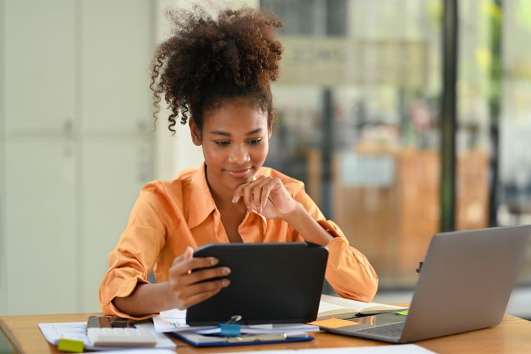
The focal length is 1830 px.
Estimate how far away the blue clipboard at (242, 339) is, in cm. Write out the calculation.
Opposite edges: (175, 337), (312, 339)
Real size ≈ 21.1 cm
Apparent size = √((312 - 175)² + (339 - 337)²) = 137 px
Depth = focal length × real size / apparent size = 1830 × 21.1 / 137 = 281.8 cm
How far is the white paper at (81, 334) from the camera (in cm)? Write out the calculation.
Opposite edges: (42, 333), (171, 340)
Real size ≈ 20.0 cm
Apparent size = √((171 - 42)² + (340 - 333)²) = 129 px
Depth = focal length × real size / apparent size = 1830 × 20.0 / 129 = 283.7 cm
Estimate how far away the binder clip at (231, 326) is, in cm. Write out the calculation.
Opposite edges: (219, 326), (241, 326)
Real size ≈ 3.4 cm
Apparent size = 241 - 219 = 22 px
Depth = focal length × real size / apparent size = 1830 × 3.4 / 22 = 282.8 cm
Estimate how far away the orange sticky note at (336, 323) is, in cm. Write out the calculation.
Opposite edges: (309, 322), (358, 322)
Real size ≈ 7.8 cm
Apparent size = 358 - 309 = 49 px
Depth = focal length × real size / apparent size = 1830 × 7.8 / 49 = 291.3 cm
